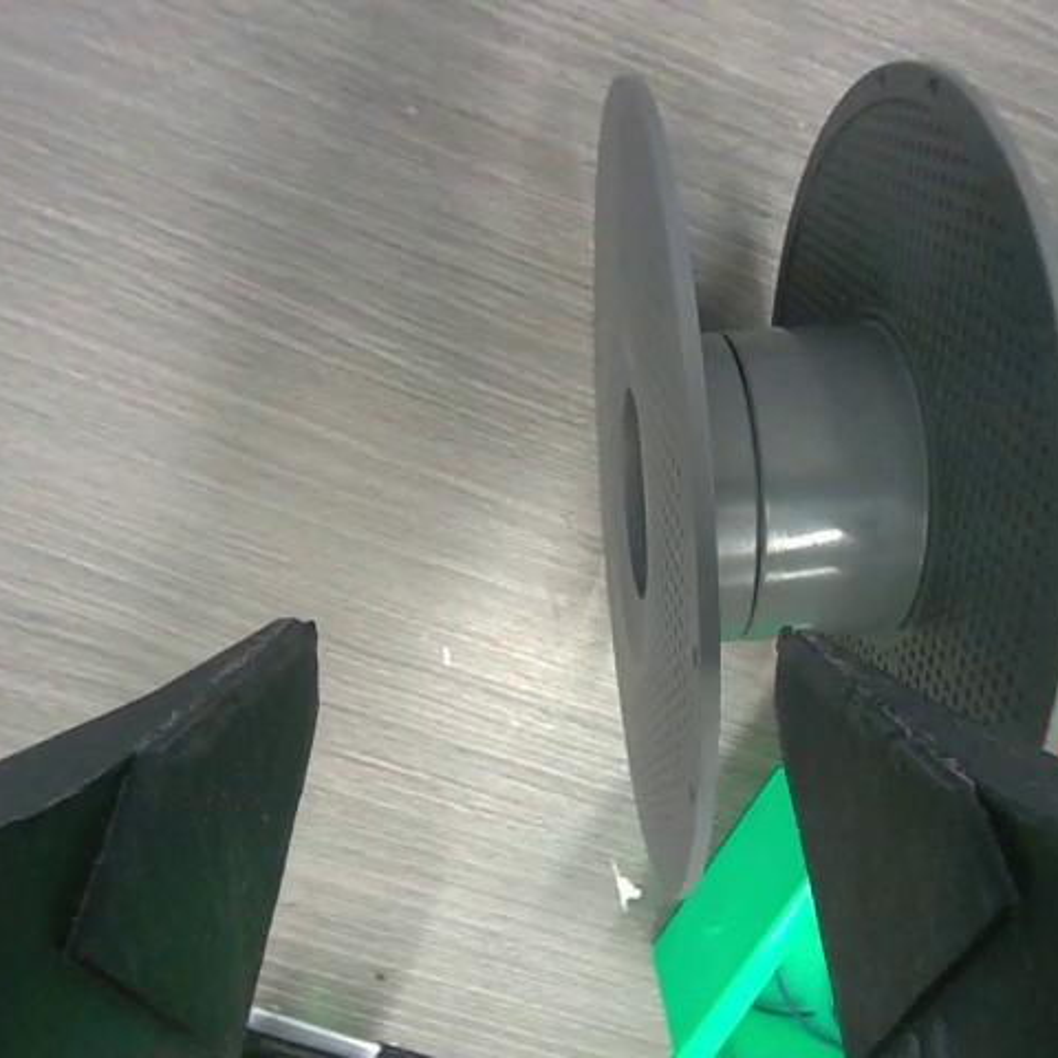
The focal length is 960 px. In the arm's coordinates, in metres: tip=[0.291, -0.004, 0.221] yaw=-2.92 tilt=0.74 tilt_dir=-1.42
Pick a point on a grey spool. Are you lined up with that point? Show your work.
Grey spool: at (816, 508)
Going straight down, the gripper lands at: (518, 507)
Gap right in the picture ≈ 0.061 m
Gap up in the picture ≈ 0.015 m
Picture right, in the arm's axes = (cos(yaw), sin(yaw)) = (cos(-2.92), sin(-2.92)) = (-0.976, -0.220)
Picture up, in the arm's axes = (-sin(yaw), cos(yaw)) = (0.220, -0.976)
Move = gap right · picture right + gap up · picture up = 0.061 · (-0.976, -0.220) + 0.015 · (0.220, -0.976) = (-0.056, -0.028) m
Goal = tip + move = (0.291, -0.004) + (-0.056, -0.028) = (0.235, -0.032) m
Distance to move = √((-0.056)² + (-0.028)²) = 0.063 m
Lined up (within 0.02 m)? 0.063 ≥ 0.02, so no
